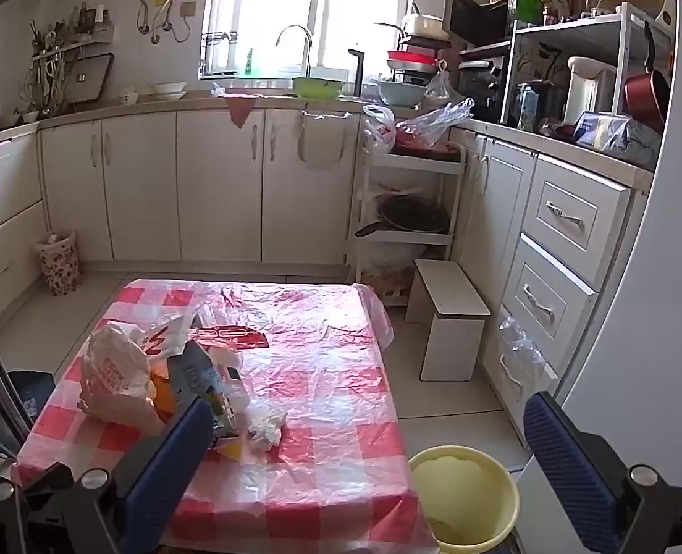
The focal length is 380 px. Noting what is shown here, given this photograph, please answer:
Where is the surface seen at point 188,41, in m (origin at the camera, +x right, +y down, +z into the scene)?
(-0.823, -1.240, 1.605)

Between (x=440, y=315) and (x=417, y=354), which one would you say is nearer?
(x=440, y=315)

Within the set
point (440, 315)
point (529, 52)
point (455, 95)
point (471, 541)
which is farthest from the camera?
point (455, 95)

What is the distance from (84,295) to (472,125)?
5.683ft

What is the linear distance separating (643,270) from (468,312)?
687mm

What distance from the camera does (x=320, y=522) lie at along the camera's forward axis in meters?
0.33

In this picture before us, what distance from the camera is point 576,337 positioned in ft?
2.25

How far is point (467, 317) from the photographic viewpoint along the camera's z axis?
1.05 metres

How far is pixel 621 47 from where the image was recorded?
63.9 centimetres

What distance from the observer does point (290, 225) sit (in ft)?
5.15

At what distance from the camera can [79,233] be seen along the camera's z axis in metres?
1.48

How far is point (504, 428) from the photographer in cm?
96.5

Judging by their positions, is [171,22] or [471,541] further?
[171,22]

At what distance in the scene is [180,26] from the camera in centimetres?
155.5

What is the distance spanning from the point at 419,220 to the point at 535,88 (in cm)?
66.2

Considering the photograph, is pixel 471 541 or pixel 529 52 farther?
pixel 529 52

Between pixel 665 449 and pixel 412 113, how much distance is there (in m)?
1.38

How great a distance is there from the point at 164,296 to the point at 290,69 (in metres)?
1.57

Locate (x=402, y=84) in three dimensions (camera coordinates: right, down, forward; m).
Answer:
(0.228, -0.758, 1.344)

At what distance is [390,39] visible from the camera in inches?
65.57

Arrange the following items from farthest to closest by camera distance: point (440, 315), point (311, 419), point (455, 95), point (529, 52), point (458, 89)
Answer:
point (458, 89) → point (455, 95) → point (529, 52) → point (440, 315) → point (311, 419)

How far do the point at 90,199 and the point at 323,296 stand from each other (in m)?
1.35

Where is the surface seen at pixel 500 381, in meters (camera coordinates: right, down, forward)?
(0.448, 0.296, 0.982)
